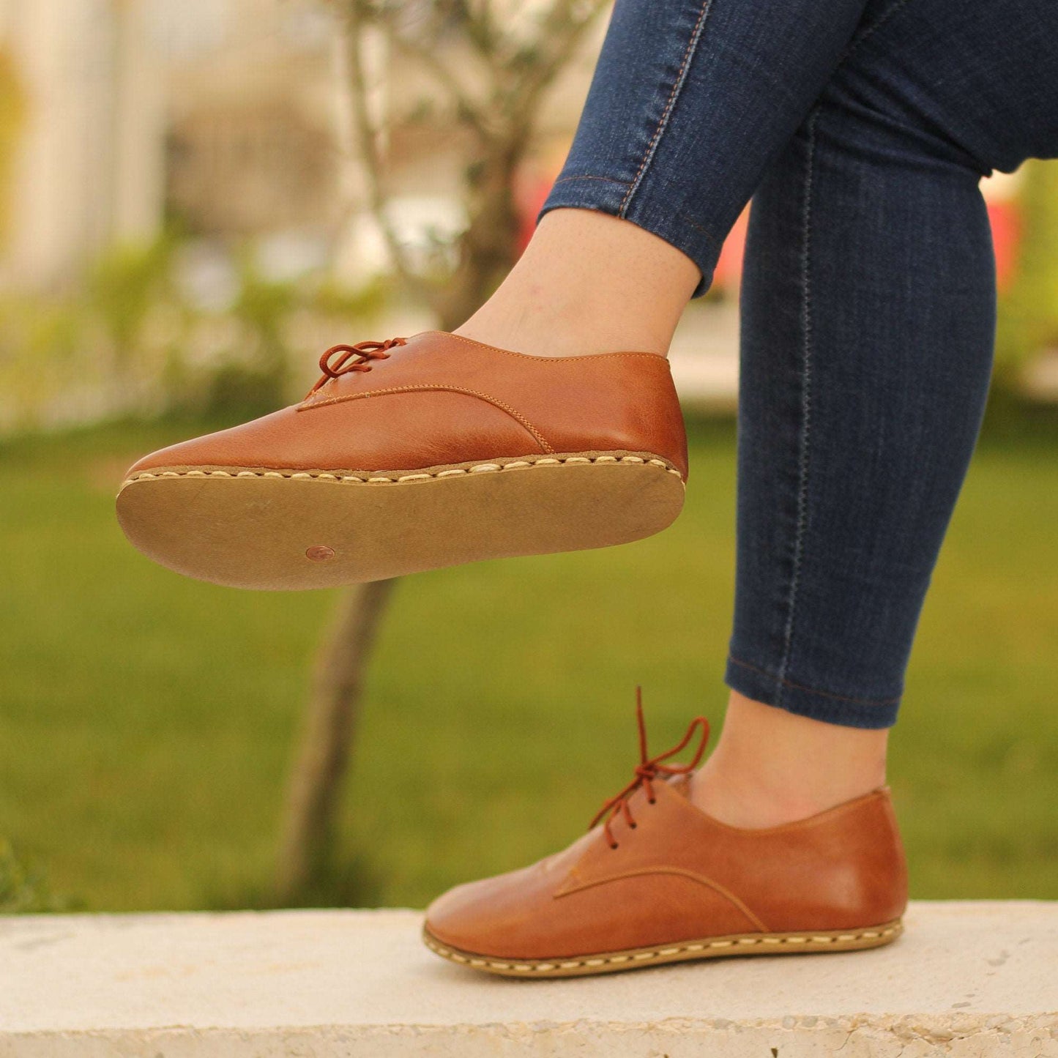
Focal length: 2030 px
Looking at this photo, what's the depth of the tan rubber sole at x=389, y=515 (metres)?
Close to 0.879 m.
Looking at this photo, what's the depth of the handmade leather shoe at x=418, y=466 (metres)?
Close to 0.880 m.
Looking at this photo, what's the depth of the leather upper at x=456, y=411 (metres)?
Close to 0.889 m.
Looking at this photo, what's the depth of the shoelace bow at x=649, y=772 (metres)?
Close to 0.995 m.
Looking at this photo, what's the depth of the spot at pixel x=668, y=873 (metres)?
Close to 0.957 m.
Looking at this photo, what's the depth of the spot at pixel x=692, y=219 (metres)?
Close to 0.874 m.
